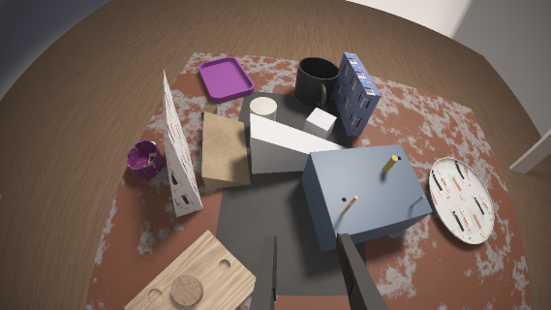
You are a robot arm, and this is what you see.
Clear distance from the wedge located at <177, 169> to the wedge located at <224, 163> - 1.5 cm
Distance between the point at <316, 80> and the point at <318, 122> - 9.8 cm
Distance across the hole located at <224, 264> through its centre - 1.6 cm
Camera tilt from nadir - 36°
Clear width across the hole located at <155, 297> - 2.5 cm
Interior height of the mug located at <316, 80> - 7.8 cm
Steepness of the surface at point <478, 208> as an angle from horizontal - 1°
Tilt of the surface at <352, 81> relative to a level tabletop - 90°
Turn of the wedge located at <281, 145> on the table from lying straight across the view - 6°
